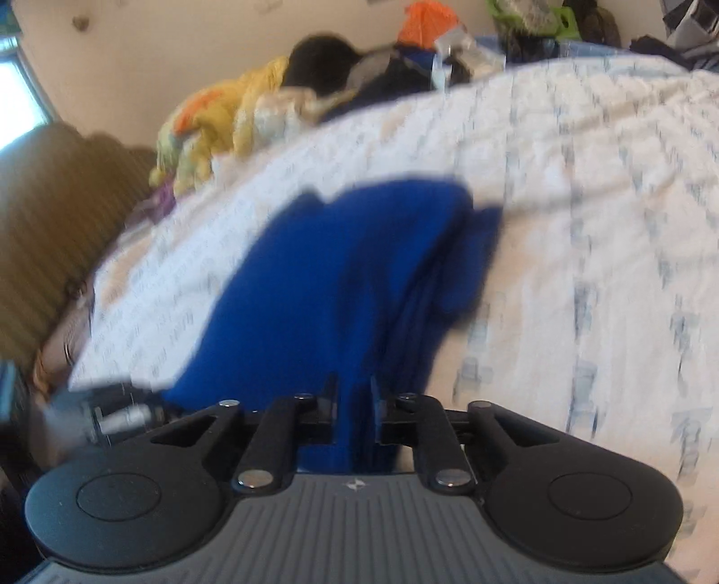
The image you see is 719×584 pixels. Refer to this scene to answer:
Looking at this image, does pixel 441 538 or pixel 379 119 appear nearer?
pixel 441 538

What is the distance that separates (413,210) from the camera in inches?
10.04

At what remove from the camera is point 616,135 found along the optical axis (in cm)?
25.7

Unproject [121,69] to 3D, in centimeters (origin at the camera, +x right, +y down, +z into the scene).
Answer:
(-164.9, -161.7, 148.0)

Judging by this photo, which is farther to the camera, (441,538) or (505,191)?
(505,191)

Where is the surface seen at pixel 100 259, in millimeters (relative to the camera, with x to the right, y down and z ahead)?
(-1164, -187, 1194)

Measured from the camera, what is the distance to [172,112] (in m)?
1.787

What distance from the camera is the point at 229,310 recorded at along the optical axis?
268 millimetres

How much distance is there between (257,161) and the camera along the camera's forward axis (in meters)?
0.702

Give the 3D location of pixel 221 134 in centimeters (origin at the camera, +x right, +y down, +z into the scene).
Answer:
(-41.4, -51.0, 87.8)

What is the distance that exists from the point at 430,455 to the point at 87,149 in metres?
2.008

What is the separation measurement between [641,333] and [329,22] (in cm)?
229.1

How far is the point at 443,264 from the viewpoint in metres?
0.216

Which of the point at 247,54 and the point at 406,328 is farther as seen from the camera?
the point at 247,54

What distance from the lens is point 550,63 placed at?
47.1cm

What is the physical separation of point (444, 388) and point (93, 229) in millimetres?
1672

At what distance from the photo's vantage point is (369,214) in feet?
0.904

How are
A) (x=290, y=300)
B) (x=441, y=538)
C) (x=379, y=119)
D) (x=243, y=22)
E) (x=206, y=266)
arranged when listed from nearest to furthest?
(x=441, y=538), (x=290, y=300), (x=206, y=266), (x=379, y=119), (x=243, y=22)

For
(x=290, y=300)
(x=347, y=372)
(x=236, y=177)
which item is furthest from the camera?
(x=236, y=177)

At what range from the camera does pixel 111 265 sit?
626mm

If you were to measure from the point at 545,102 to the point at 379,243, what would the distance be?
0.382 m

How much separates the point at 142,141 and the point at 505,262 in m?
2.509

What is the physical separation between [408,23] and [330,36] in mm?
587
